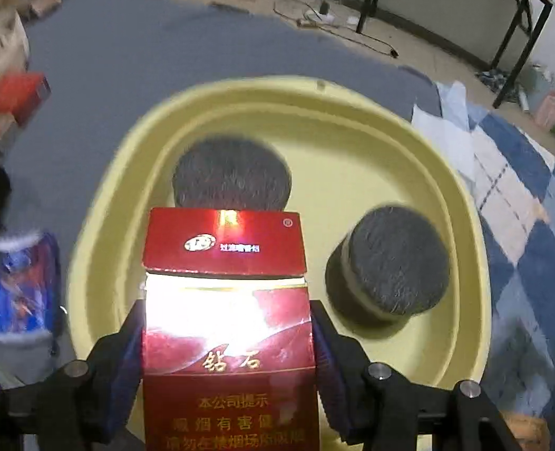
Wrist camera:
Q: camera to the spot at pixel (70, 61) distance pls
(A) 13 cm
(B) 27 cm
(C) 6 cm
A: (B)
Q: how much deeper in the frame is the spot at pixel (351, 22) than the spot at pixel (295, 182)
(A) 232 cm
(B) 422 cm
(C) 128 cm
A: (C)
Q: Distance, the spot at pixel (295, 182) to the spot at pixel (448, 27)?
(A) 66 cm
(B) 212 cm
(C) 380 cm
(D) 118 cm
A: (B)
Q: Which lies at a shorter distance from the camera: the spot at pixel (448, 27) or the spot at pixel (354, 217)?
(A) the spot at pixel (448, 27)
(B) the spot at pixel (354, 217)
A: (B)
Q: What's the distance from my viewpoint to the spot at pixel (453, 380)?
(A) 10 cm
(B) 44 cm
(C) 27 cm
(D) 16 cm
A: (D)
